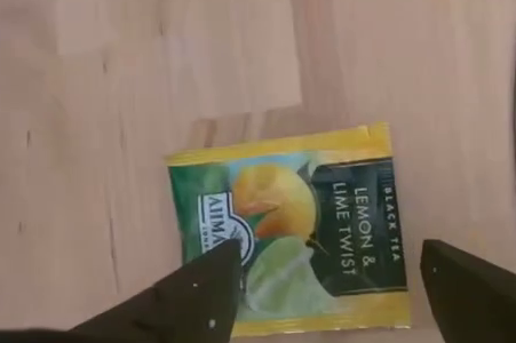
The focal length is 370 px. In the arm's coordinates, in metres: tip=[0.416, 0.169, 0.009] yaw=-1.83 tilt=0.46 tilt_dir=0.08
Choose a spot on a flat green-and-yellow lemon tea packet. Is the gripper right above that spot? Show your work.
Flat green-and-yellow lemon tea packet: pixel (286, 226)
Going straight down, the gripper lands at: (338, 252)
Gap right in the picture ≈ -0.017 m
Gap up in the picture ≈ 0.008 m
Picture right, in the arm's axes = (cos(yaw), sin(yaw)) = (cos(-1.83), sin(-1.83)) = (-0.256, -0.967)
Picture up, in the arm's axes = (-sin(yaw), cos(yaw)) = (0.967, -0.256)
Move = gap right × picture right + gap up × picture up = -0.017 × (-0.256, -0.967) + 0.008 × (0.967, -0.256) = (0.012, 0.014) m
New position = tip + move = (0.416, 0.169) + (0.012, 0.014) = (0.428, 0.183) m
Distance to move = √(0.012² + 0.014²) = 0.018 m
Lined up (within 0.02 m)? 0.018 < 0.02, so yes
